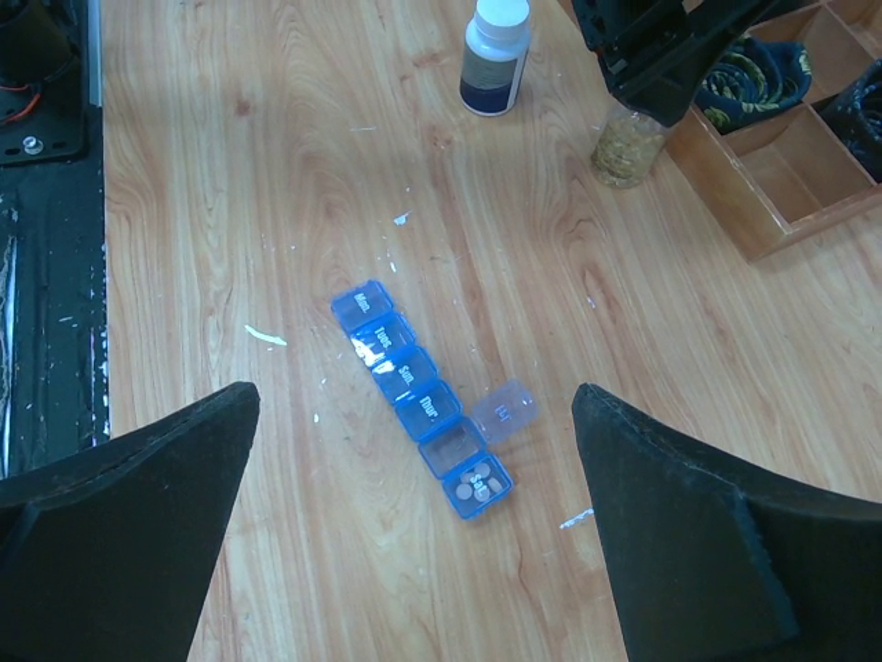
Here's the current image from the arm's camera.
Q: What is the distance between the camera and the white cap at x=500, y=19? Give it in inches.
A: 15 inches
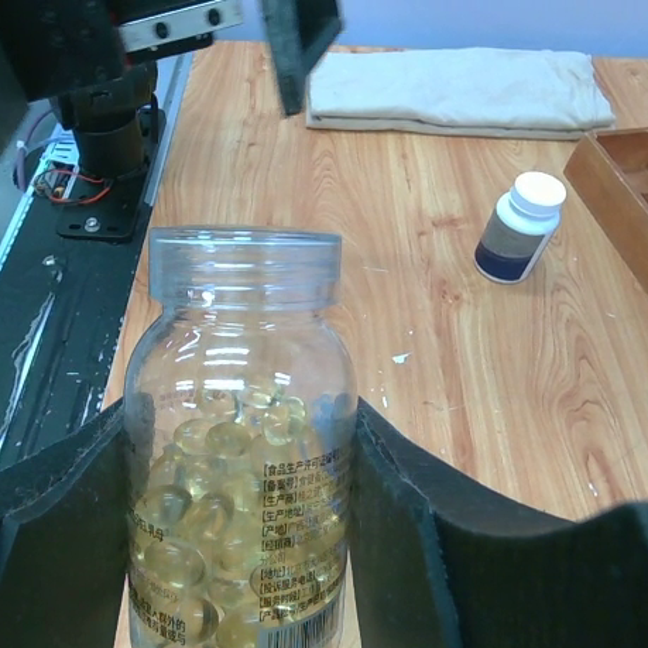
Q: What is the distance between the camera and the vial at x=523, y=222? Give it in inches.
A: 17 inches
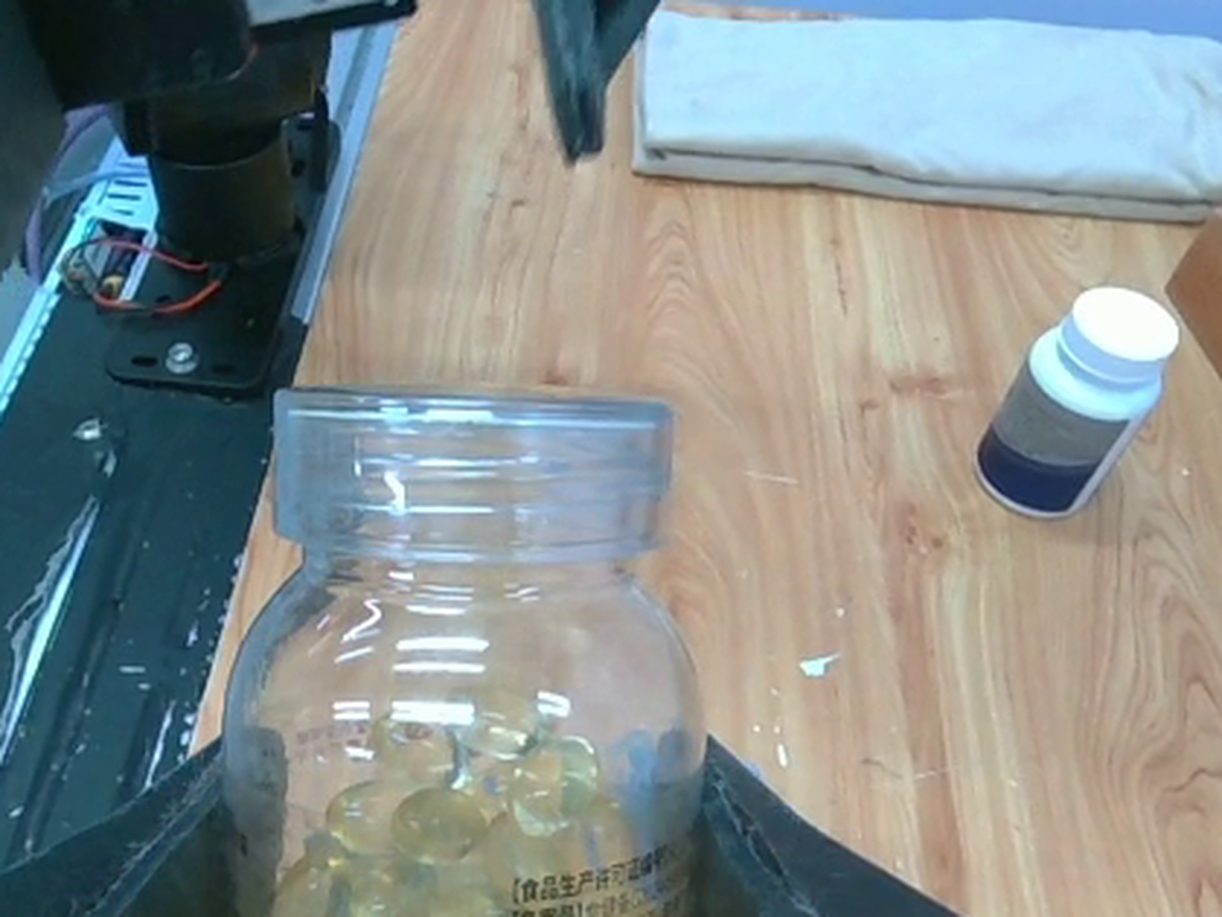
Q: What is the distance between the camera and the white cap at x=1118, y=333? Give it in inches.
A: 16 inches
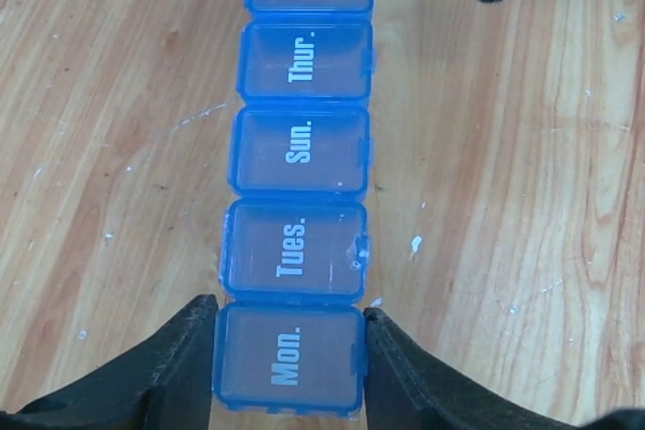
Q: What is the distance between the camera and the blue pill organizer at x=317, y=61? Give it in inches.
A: 6 inches
